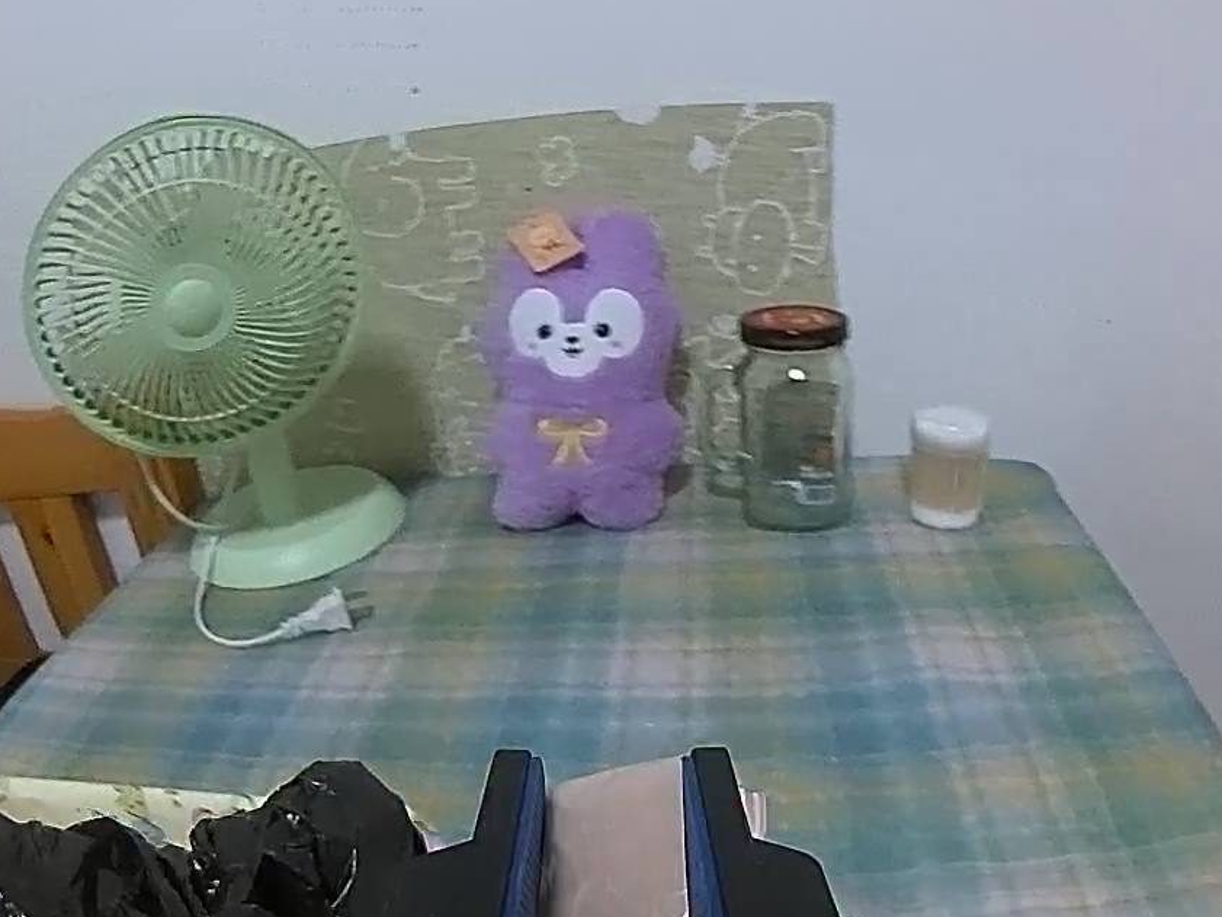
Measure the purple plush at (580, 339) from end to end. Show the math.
Actual size ~ 22.1 cm
Endpoints: (576, 218), (587, 521)
Size in the image = sqrt((587 - 576)**2 + (521 - 218)**2) = 303 px
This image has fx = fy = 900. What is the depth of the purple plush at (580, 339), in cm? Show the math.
Depth = focal length * actual size / size in the image = 900 * 22.1 / 303 = 65.6 cm
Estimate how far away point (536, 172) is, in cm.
61.9
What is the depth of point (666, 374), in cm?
61.9
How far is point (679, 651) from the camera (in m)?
0.49
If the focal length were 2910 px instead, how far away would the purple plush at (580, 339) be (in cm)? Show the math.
Depth = focal length * actual size / size in the image = 2910 * 22.1 / 303 = 212.2 cm
